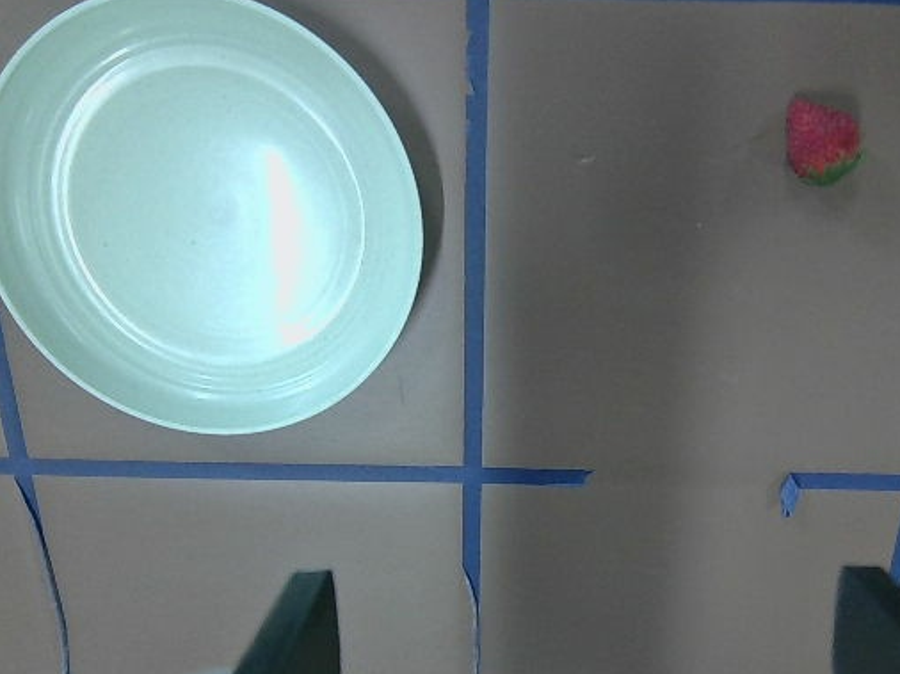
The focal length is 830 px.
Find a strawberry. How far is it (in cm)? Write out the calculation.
Pixel: (824, 153)
Edge pixels: (823, 105), (823, 184)
Size in the image = 184 - 105 = 79 px
Actual size ~ 3.3 cm
Distance = focal length * actual size / size in the image = 830 * 3.3 / 79 = 34.7 cm
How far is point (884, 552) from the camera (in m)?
0.461
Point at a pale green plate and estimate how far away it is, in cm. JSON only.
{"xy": [196, 203], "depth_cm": 38.5}
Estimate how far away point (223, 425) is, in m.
0.407
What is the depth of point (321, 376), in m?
0.405
